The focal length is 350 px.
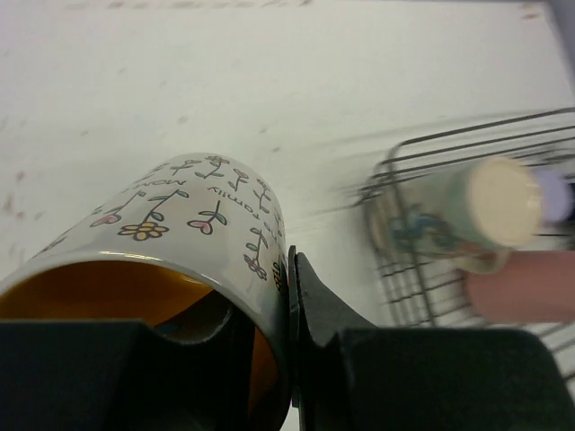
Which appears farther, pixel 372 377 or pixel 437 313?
pixel 437 313

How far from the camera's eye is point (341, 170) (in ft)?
1.39

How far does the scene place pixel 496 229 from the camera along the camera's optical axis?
0.886ft

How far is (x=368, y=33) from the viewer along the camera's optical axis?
0.48m

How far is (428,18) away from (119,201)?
0.56m

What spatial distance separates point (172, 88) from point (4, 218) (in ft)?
0.68

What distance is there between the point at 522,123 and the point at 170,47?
1.667ft

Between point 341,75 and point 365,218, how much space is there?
18.9cm

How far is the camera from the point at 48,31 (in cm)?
36.0

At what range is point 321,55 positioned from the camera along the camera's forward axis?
1.474 ft

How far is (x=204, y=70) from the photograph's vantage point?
1.313ft

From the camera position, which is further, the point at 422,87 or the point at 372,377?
the point at 422,87

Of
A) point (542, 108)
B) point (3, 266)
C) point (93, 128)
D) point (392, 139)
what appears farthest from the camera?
point (542, 108)

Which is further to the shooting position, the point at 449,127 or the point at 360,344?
the point at 449,127

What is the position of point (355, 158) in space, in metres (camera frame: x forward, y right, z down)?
(0.433, 0.077, -0.074)

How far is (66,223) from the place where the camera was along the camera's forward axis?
13.00 inches

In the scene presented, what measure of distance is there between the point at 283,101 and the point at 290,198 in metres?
0.12

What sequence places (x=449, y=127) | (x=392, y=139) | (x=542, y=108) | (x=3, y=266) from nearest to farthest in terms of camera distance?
(x=3, y=266), (x=392, y=139), (x=449, y=127), (x=542, y=108)

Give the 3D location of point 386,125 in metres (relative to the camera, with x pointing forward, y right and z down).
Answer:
(0.456, 0.122, -0.121)

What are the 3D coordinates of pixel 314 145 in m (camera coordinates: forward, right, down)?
(0.420, 0.025, -0.087)

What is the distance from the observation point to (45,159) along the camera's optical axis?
336 mm

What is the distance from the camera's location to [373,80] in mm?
464
